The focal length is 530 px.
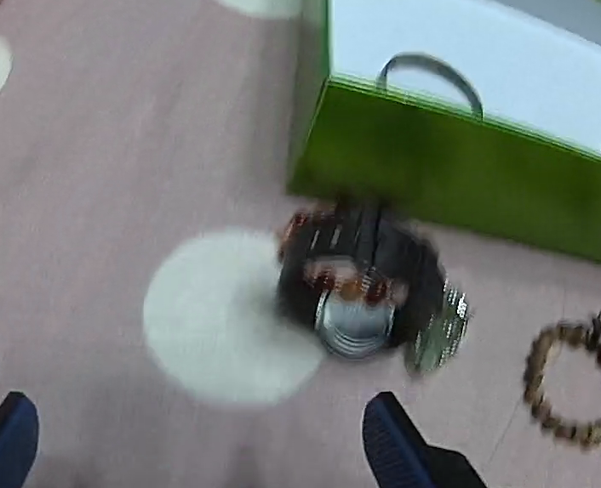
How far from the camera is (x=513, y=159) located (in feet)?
0.61

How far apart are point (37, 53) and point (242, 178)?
0.13 m

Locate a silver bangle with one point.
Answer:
(430, 74)

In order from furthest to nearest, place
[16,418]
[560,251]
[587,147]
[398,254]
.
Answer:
[587,147] → [560,251] → [398,254] → [16,418]

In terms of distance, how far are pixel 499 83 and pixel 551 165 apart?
0.421 feet

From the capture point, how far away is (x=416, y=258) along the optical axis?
157 mm

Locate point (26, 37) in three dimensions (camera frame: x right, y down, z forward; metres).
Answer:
(-0.141, -0.113, 0.236)

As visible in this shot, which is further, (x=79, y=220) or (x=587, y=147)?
(x=587, y=147)

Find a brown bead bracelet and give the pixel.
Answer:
[578, 380]

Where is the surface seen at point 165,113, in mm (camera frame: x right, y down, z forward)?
(-61, -61, 232)

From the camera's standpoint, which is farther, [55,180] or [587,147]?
[587,147]

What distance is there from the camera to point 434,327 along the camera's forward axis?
0.20 m

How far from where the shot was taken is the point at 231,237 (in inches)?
8.31

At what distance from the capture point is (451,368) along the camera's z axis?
0.684 feet

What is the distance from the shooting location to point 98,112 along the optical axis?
224 mm

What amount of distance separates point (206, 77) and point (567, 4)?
11.02 inches

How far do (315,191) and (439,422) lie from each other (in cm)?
10.8

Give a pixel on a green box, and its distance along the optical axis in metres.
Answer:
[523,185], 0.201 metres

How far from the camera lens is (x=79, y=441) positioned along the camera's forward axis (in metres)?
0.16

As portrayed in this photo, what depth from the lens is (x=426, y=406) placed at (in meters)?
0.20
